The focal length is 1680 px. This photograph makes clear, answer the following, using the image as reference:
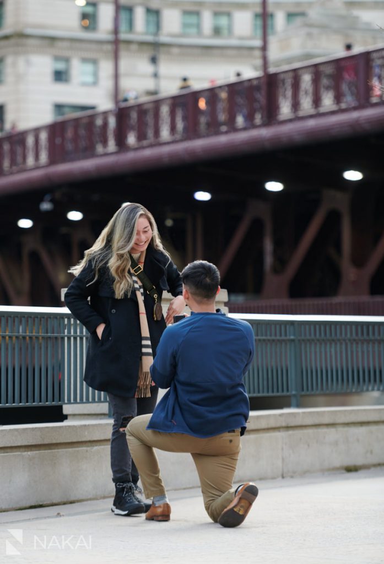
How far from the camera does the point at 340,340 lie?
17268mm

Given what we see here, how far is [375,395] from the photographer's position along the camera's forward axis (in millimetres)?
18350

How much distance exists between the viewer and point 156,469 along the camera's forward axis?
10667mm

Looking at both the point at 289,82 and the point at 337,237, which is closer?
the point at 289,82

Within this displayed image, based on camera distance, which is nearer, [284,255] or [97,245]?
[97,245]

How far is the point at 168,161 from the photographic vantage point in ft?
133

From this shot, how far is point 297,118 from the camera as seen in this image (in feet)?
116

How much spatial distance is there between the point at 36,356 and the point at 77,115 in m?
34.6

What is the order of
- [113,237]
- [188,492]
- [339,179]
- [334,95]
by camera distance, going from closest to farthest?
[113,237] → [188,492] → [334,95] → [339,179]

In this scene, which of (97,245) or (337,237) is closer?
(97,245)

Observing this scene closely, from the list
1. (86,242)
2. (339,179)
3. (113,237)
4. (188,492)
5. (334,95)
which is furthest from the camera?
(86,242)

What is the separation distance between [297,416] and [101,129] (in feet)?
97.3

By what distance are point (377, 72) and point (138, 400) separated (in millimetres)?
22056

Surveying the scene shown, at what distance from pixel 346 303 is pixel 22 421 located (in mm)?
21531

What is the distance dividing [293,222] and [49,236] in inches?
642

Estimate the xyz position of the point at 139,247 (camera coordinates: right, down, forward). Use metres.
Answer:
(-0.35, -0.23, 11.14)

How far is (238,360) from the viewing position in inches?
405

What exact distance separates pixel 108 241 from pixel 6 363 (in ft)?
6.23

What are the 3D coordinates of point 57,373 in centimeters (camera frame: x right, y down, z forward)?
(-108, 73, 1338)

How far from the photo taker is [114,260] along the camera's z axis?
1097 cm

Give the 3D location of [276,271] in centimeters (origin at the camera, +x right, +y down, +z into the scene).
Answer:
(227, -29, 4512)

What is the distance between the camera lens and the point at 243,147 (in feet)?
122

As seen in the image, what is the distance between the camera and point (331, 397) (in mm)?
19235
